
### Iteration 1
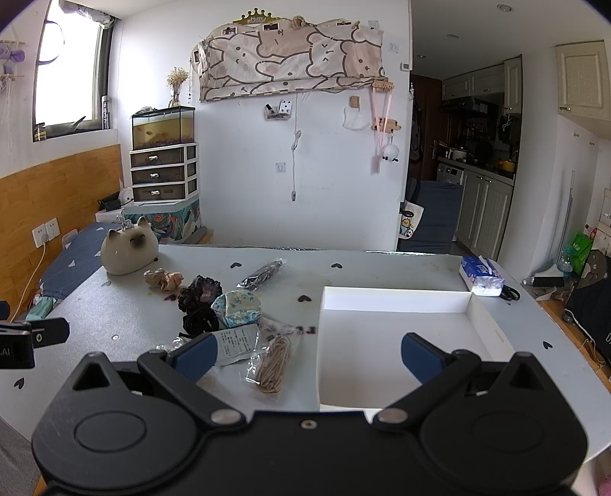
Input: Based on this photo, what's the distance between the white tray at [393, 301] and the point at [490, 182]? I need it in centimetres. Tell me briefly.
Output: About 226.9 cm, straight-line.
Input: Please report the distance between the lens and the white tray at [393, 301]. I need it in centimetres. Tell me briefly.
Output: Estimated at 54.4 cm.
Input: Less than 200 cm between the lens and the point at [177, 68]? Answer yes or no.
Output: yes
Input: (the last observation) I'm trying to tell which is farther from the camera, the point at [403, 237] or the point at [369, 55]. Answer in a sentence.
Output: The point at [403, 237] is more distant.

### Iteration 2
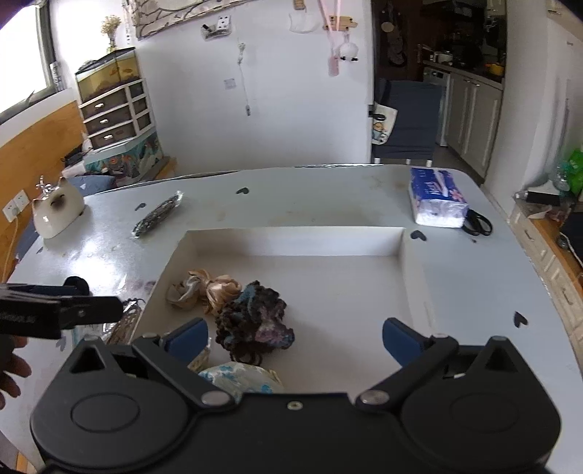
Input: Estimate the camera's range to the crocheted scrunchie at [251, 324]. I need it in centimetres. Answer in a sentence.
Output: The depth is 26.8 cm.
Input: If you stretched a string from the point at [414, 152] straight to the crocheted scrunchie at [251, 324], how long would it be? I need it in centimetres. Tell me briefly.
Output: Looks like 148.1 cm.
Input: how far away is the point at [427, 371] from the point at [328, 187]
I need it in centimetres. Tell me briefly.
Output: Just about 49.6 cm.
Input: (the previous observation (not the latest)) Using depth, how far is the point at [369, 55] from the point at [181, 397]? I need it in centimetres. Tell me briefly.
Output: Straight line: 155.0 cm.

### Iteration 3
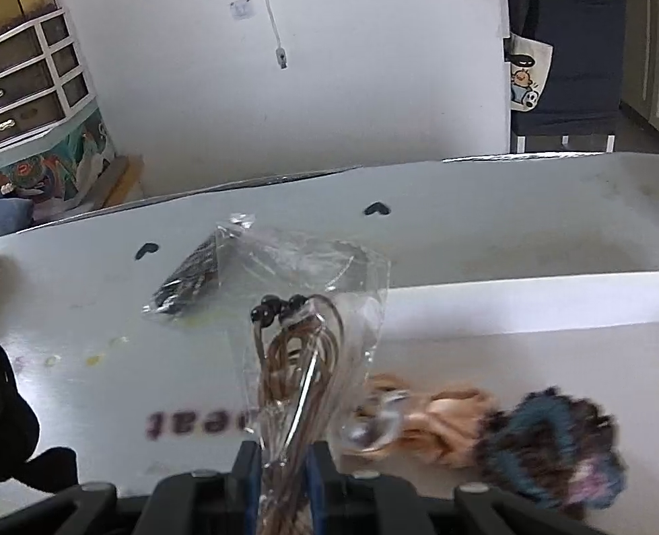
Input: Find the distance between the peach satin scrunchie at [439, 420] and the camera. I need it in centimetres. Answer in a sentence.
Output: The camera is 28.5 cm from the peach satin scrunchie at [439, 420].
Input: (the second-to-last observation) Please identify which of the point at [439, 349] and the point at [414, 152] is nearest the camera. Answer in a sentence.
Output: That's the point at [439, 349].
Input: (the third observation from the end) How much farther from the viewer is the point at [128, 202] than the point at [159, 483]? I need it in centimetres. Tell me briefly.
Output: Close to 129.4 cm.
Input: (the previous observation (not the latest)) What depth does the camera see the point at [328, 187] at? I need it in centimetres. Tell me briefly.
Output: Looks like 53.3 cm.
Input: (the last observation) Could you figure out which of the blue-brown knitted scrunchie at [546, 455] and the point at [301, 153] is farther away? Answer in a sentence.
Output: It would be the point at [301, 153].
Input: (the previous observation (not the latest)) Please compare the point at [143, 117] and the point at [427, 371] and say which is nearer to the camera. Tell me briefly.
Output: The point at [427, 371], it seems.
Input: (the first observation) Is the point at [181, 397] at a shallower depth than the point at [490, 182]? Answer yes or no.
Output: yes
